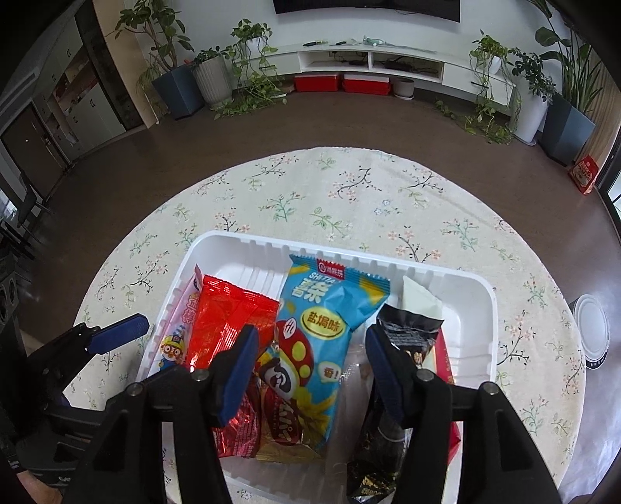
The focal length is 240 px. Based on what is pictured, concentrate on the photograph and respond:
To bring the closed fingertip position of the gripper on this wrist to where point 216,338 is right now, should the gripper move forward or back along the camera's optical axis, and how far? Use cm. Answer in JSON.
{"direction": "forward", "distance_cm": 2.7}

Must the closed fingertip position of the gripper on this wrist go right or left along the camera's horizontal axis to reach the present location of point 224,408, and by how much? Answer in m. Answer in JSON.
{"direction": "left", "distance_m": 0.029}

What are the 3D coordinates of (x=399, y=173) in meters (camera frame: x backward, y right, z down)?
(-0.258, 0.106, -0.116)

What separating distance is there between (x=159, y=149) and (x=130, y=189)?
446 millimetres

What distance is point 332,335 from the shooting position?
0.116 metres

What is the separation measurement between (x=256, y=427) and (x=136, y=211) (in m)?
1.497

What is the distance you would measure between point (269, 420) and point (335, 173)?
26.0cm

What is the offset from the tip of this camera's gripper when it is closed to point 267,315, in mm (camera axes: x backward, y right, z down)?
(-36, -32, -4)

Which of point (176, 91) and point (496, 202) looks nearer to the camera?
point (496, 202)

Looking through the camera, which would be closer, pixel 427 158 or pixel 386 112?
pixel 427 158

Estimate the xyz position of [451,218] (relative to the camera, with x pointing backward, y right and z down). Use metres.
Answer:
(-0.227, 0.155, -0.057)

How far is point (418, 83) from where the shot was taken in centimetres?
128.1

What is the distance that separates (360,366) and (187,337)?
129mm

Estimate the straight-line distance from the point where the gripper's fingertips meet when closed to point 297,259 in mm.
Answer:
55

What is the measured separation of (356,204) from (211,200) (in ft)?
0.606

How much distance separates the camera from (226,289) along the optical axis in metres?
0.178

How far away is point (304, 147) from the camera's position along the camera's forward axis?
3.664 feet

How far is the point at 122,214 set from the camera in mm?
1158

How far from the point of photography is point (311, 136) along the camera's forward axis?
1.158m

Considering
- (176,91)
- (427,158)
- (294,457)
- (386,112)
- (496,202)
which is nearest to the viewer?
(294,457)

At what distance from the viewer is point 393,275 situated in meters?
0.181

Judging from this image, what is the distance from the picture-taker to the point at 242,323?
0.537 ft

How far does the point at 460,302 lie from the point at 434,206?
0.119m

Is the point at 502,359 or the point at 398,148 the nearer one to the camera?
the point at 502,359

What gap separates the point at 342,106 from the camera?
131.4 centimetres

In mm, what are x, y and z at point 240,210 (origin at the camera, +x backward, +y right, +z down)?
(-267, -84, -70)

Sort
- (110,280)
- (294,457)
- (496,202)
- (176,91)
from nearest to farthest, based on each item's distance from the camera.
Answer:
(294,457), (110,280), (496,202), (176,91)
